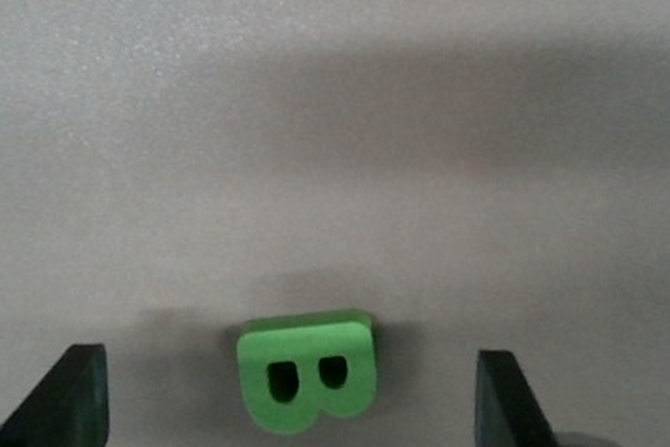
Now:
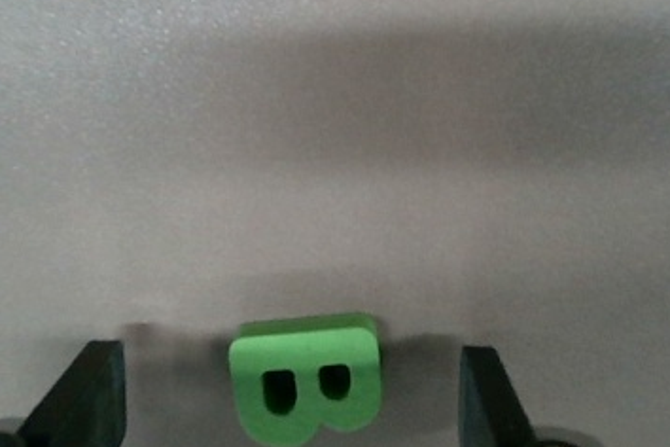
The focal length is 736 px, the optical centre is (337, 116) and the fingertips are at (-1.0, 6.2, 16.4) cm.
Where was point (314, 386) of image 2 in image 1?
[315, 376]
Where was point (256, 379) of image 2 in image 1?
[261, 370]
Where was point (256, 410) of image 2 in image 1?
[262, 398]
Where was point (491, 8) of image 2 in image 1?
[470, 32]
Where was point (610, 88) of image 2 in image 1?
[580, 102]
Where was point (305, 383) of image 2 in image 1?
[306, 373]
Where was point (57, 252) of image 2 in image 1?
[80, 257]
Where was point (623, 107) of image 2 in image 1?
[592, 119]
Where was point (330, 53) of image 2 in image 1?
[326, 74]
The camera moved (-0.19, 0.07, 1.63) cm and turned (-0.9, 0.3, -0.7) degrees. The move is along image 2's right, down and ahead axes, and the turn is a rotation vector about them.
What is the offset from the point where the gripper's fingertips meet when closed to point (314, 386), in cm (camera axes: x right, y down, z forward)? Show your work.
Match in image 1: (315, 376)
Lens distortion: small
With the camera's turn undone = (315, 376) rotated by (0.9, -0.3, 0.7) degrees = (308, 363)
Disparity in y = 363 - 386 = -23 px
Pixels from centre = 363 - 116 = 247 px
Depth = (focal length * move down - pixels from centre * move ahead) / disparity = (736 * 0.07 - 247 * 1.63) / (-23) = (51.52 - 402.61) / (-23) = -351.09 / (-23) = 15.3 cm
Right of the camera = (x - centre x) * depth / focal length = (314 - 337) * 15.3 / 736 = -0.5 cm
Down from the camera = (y - centre y) * depth / focal length = (386 - 116) * 15.3 / 736 = 5.6 cm
From the fingertips = (right, down, depth) - fingertips = (-0.5, 5.6, 15.3) - (-1.0, 6.2, 16.4) = (0.5, -0.6, -1.1) cm
Is that point where the fingertips would close? yes
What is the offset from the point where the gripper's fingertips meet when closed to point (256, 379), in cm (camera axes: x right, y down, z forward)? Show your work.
Match in image 1: (261, 370)
Lens distortion: small
With the camera's turn undone = (261, 370) rotated by (0.9, -0.3, 0.7) degrees = (255, 356)
Disparity in y = 356 - 379 = -23 px
Pixels from centre = 356 - 116 = 240 px
Depth = (focal length * move down - pixels from centre * move ahead) / disparity = (736 * 0.07 - 240 * 1.63) / (-23) = (51.52 - 391.2) / (-23) = -339.68 / (-23) = 14.8 cm
Right of the camera = (x - centre x) * depth / focal length = (256 - 337) * 14.8 / 736 = -1.6 cm
Down from the camera = (y - centre y) * depth / focal length = (379 - 116) * 14.8 / 736 = 5.3 cm
From the fingertips = (right, down, depth) - fingertips = (-1.6, 5.3, 14.8) - (-1.0, 6.2, 16.4) = (-0.6, -0.9, -1.6) cm
Is that point where the fingertips would close? maybe
